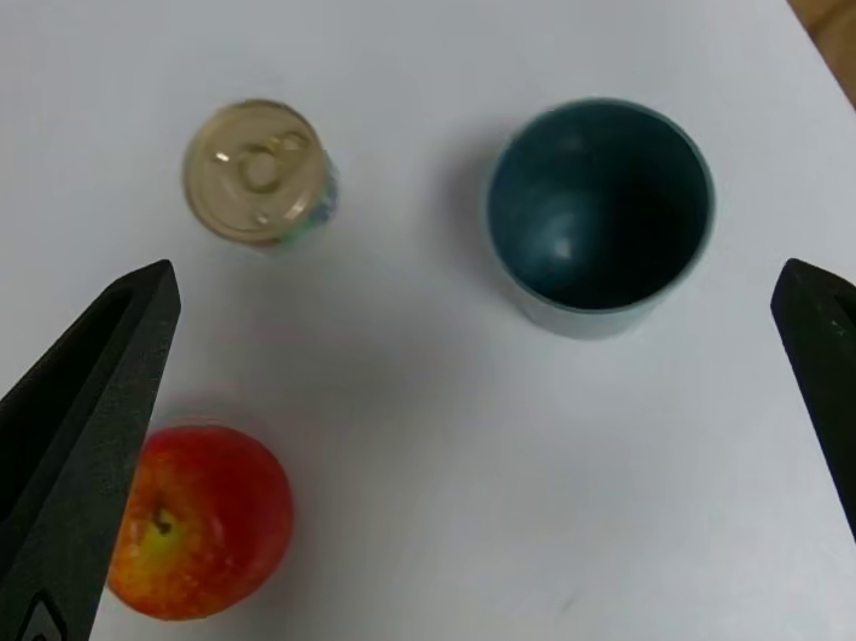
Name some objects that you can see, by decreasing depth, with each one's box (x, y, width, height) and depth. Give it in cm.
- small tin can: [184, 100, 153, 149], 34.8 cm
- red apple: [109, 425, 184, 195], 29.7 cm

